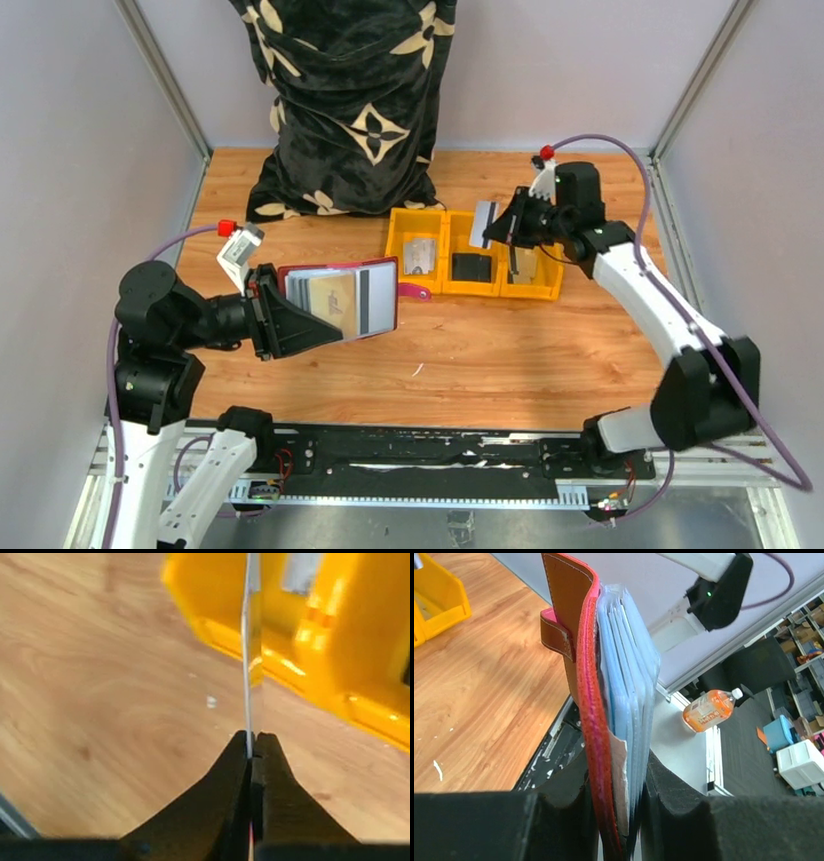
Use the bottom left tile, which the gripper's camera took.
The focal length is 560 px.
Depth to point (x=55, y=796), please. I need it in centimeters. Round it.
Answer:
59 cm or so.
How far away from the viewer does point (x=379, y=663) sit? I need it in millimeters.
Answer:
The depth is 305 mm.
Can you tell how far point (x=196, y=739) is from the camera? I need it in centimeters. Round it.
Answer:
Looks like 45 cm.
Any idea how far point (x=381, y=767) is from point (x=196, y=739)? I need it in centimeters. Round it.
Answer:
I'd say 16 cm.
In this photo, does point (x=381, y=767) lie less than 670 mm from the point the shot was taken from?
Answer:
yes
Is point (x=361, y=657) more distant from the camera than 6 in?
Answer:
yes
